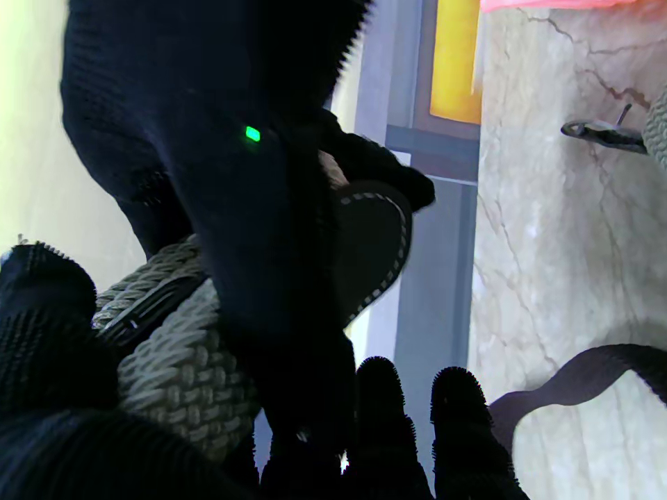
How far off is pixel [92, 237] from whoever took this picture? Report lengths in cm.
The depth is 37.3 cm.
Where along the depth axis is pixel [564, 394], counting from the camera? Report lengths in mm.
246 mm or so.
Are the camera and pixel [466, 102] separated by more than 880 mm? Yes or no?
no
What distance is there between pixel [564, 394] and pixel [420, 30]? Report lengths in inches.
About 17.0 in apart.
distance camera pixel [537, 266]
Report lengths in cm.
Close to 32.6 cm.
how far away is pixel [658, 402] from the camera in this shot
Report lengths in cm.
Close to 20.1 cm.
